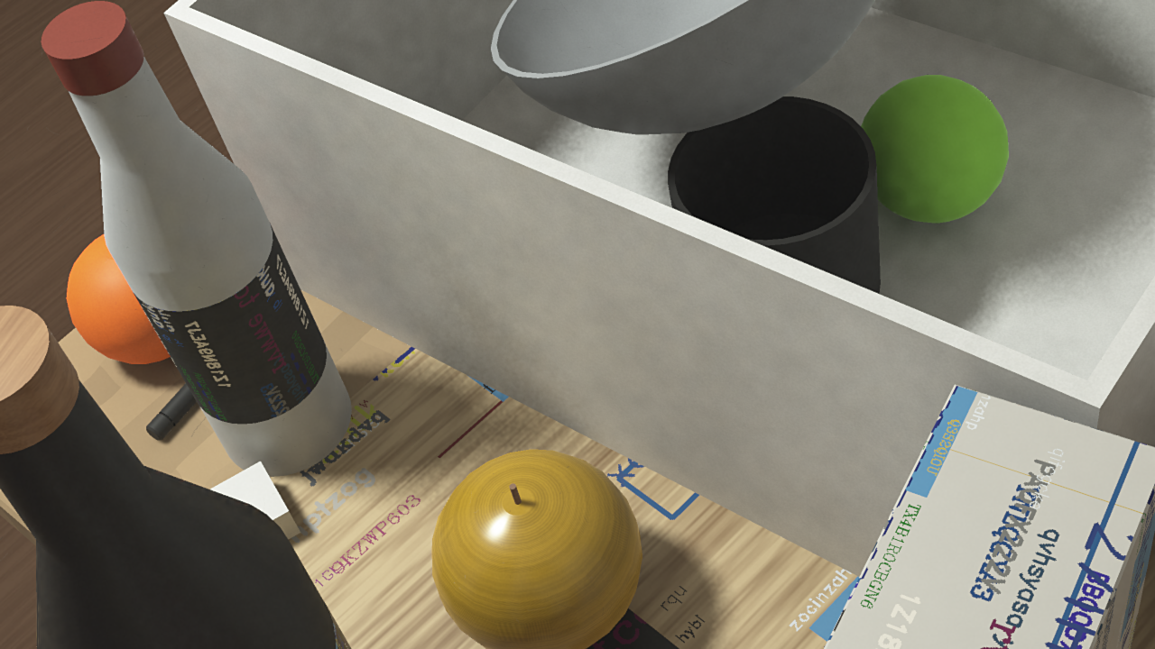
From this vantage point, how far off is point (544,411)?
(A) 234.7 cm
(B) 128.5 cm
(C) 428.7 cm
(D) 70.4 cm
D
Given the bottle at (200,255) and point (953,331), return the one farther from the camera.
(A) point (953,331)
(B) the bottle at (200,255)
B
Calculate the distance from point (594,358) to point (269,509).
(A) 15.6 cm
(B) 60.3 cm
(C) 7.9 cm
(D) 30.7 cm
A
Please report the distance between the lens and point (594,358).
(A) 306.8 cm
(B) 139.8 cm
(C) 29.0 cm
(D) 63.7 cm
D
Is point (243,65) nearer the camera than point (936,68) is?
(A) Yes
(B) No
A
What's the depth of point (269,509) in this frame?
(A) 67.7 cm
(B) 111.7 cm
A
